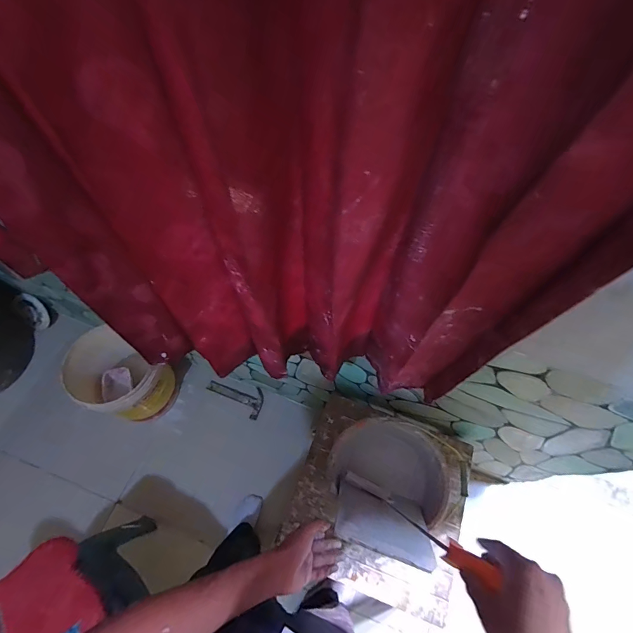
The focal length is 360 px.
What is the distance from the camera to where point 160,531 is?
4.571 ft

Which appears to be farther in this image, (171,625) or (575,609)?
(575,609)

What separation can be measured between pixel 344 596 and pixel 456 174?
4.621 feet

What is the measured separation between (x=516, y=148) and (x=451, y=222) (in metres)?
0.093

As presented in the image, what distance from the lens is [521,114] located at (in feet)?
0.741

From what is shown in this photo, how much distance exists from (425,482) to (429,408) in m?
0.227

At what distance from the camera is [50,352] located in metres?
1.658

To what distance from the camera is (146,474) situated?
4.762 ft

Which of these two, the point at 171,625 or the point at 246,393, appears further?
the point at 246,393

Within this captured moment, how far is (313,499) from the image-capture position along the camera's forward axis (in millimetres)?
988

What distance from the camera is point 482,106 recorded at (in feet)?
0.802

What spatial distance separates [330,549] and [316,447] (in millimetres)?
438

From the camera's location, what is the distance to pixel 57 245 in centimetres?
47.1

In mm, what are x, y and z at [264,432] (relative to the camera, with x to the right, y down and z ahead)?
(-217, 481, 1498)

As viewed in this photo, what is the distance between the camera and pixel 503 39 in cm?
21.1

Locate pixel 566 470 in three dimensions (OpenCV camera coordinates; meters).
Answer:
(0.717, 0.441, 1.033)

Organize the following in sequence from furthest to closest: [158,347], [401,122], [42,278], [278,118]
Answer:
[42,278], [158,347], [278,118], [401,122]

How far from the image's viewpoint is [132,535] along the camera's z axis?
1091 millimetres

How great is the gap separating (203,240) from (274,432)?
1.168 metres

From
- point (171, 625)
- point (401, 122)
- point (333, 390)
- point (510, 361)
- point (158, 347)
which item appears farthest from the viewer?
point (333, 390)

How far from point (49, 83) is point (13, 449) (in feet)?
5.817

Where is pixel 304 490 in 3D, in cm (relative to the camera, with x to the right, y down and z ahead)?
(-3.3, 48.4, 100.2)

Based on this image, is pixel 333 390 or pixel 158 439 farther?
pixel 158 439
